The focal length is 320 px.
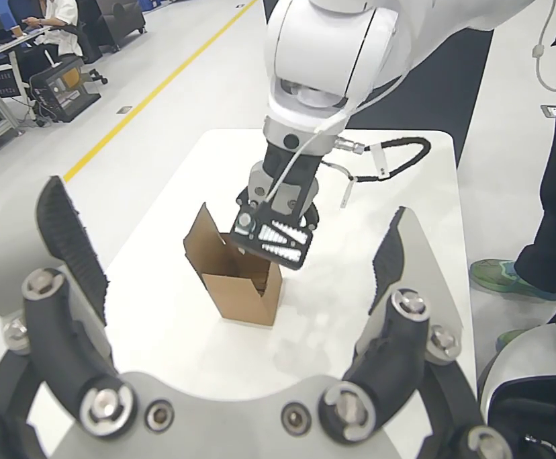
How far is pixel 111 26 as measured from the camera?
141.24 inches

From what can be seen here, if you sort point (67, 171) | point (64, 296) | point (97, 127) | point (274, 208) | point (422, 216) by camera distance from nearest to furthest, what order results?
point (64, 296)
point (274, 208)
point (422, 216)
point (67, 171)
point (97, 127)

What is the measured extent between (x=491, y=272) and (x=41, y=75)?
330.4cm

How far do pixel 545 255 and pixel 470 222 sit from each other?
0.439 meters

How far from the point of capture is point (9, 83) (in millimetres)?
2406

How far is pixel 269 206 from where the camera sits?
353 millimetres

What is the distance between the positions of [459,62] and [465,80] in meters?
0.073

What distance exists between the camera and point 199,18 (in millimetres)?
4168

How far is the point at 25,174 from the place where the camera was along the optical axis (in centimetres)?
209.9

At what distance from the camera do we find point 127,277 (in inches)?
22.72

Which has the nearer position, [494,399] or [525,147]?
[494,399]

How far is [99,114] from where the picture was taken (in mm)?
2575

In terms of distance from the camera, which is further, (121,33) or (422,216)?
(121,33)

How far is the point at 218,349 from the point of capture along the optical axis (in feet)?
1.564

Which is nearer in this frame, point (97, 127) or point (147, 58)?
point (97, 127)

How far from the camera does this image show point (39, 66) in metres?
2.493

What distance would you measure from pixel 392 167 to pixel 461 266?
9.43 inches

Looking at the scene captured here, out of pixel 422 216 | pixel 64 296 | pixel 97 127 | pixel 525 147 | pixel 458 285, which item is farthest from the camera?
pixel 97 127

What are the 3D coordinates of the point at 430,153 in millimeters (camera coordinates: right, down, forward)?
(304, -153, 676)

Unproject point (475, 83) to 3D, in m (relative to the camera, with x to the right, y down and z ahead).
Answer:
(0.689, -0.506, 1.149)

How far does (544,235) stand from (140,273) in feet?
3.491

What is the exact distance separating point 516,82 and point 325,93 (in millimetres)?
2382

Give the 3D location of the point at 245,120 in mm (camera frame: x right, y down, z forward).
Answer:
(-216, -743, 2138)
